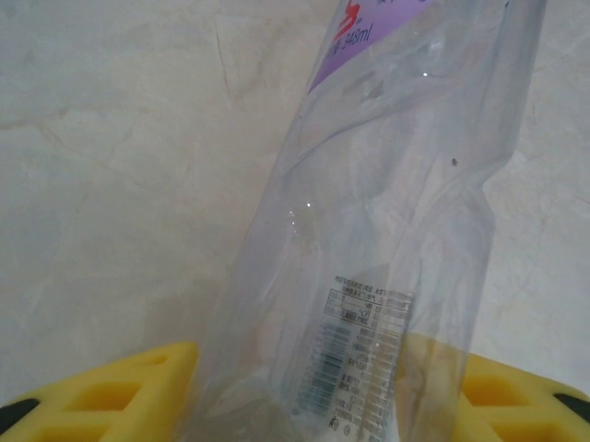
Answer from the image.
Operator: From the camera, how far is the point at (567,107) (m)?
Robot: Looks like 0.154 metres.
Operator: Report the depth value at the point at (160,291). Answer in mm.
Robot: Maybe 101 millimetres.
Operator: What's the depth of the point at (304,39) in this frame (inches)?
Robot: I'd estimate 5.2 inches.
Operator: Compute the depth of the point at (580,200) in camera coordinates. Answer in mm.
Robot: It's about 143 millimetres away.
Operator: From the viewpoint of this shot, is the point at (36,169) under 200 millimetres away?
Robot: yep
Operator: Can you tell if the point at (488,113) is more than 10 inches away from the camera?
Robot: nope
